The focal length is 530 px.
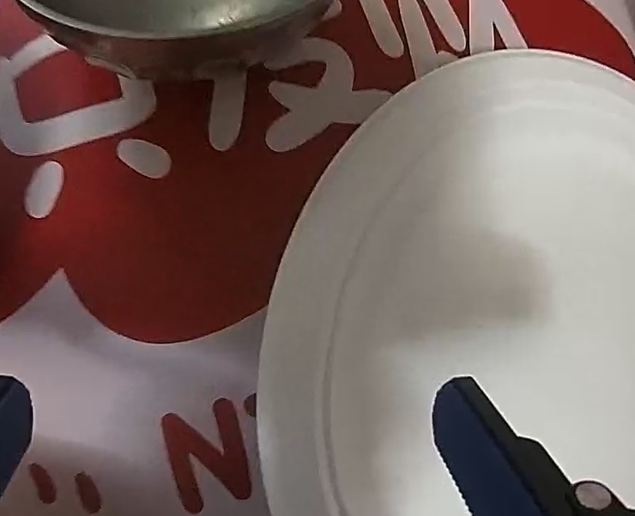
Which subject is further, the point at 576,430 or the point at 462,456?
the point at 576,430

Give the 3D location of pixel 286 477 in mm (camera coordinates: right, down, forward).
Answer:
(-7, 63, 141)

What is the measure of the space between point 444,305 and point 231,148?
8.6cm

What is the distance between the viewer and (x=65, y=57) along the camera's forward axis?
0.533 ft

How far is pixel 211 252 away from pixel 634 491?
7.53 inches

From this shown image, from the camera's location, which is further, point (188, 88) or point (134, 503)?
point (188, 88)

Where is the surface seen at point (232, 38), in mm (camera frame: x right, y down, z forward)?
(-19, -53, 117)

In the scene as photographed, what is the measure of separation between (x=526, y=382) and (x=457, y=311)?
0.037m

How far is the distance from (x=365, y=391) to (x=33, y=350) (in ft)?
0.342

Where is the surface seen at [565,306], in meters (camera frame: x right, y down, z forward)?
(0.092, 0.018, 0.178)

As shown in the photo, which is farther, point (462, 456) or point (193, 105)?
point (193, 105)

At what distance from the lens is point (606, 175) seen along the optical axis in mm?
186

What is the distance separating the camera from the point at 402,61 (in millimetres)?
184

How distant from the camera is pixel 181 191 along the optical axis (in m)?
0.161

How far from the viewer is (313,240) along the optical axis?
0.147 meters

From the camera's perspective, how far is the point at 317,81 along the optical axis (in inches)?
6.93

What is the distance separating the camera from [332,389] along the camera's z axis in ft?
0.516

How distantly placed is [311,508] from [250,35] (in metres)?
0.131

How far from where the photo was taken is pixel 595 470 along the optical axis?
6.68 inches

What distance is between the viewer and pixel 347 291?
0.526 feet

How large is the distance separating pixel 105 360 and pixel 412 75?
5.63 inches

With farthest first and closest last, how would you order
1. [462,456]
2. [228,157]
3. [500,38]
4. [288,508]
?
[500,38]
[228,157]
[288,508]
[462,456]

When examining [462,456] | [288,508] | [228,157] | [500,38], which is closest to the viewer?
[462,456]
